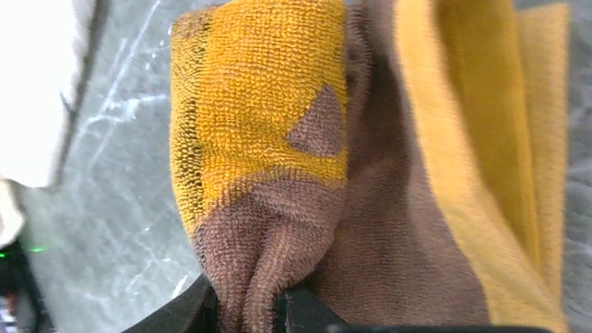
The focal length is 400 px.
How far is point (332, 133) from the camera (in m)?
0.113
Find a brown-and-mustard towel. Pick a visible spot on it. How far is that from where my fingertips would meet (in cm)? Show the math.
Where the fingertips would meet: at (254, 270), depth ≈ 14.9 cm
Brown-and-mustard towel: at (370, 128), depth ≈ 13.2 cm
Forward = object depth - fingertip depth = 13.2 - 14.9 = -1.7 cm
Right of the fingertips ≈ 3.9 cm
Down from the fingertips ≈ -4.9 cm
Straight-line distance = √(forward² + right² + down²) = √((-1.7)² + 3.9² + (-4.9)²) = 6.5 cm
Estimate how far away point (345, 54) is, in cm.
12.2
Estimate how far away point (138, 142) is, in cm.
26.8
